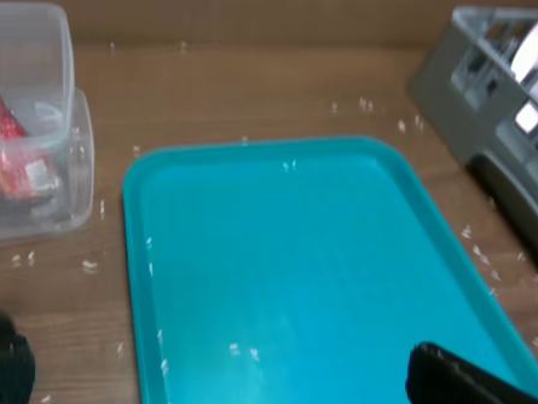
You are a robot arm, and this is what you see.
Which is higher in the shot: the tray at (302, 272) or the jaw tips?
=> the tray at (302, 272)
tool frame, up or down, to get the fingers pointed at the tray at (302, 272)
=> down
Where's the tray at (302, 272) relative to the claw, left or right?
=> right
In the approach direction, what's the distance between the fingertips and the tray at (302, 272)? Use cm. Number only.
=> 22.0
